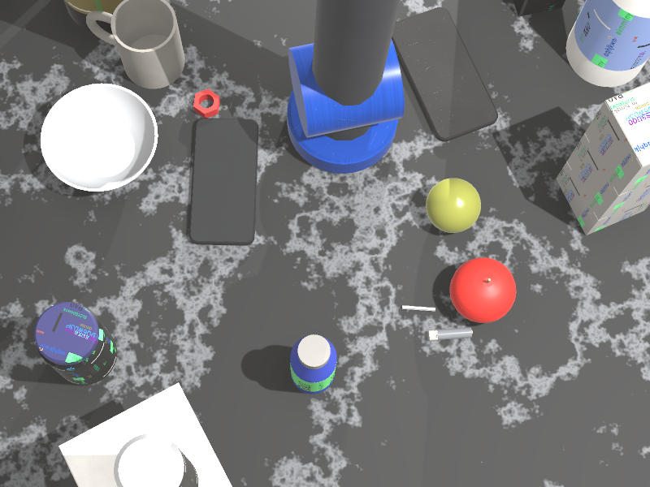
Does the gap between the lens and the battery near (x=450, y=334) exceed 200 cm? Return a boolean.
False
distance from camera to the surface at (x=516, y=480) in centimeters? Digits only.
108.9
How much is the distance from the phone near (x=443, y=75) to the mug near (x=144, y=33) in centimeters? Digits only.
33.1
Along the viewing direction, how far away is the mug near (x=144, y=33) in centimeters? Digits only.
121.4
